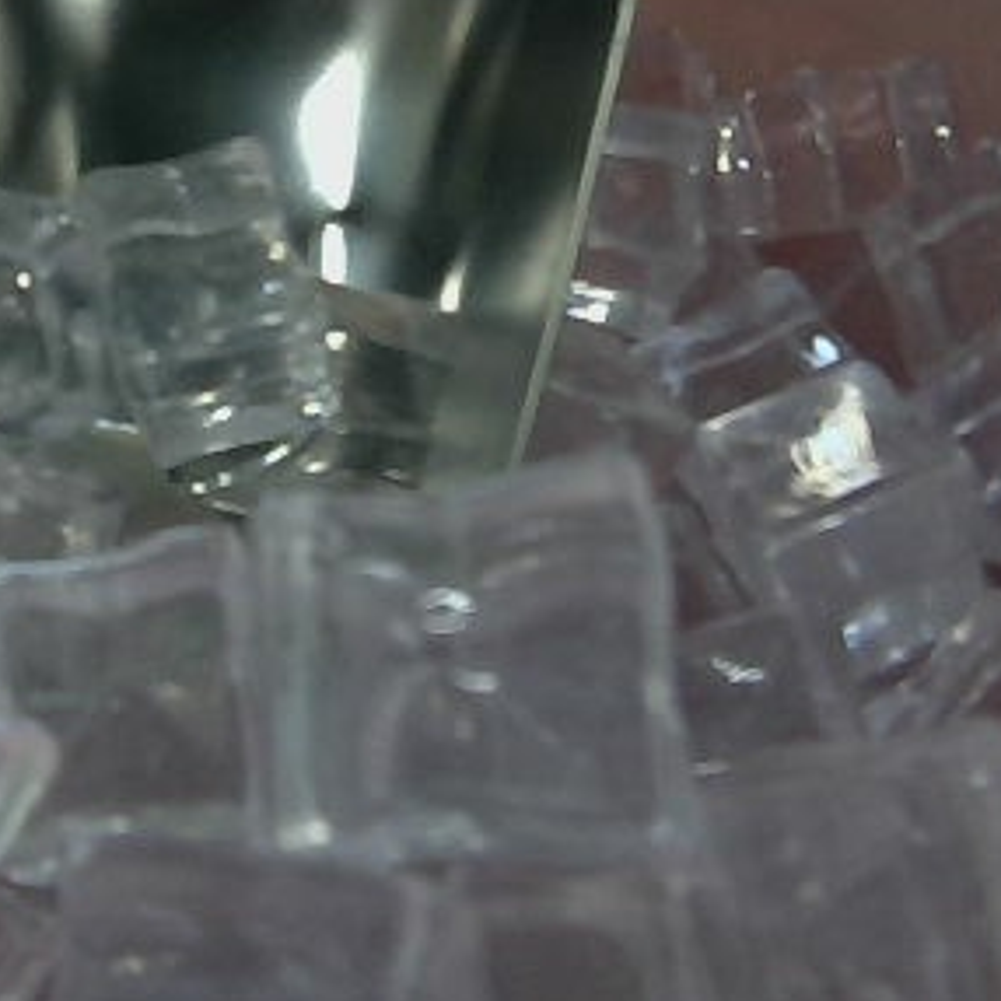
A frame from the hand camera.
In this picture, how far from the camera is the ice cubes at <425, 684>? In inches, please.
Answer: Roughly 4.9 inches
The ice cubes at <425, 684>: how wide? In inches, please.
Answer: Roughly 1.3 inches
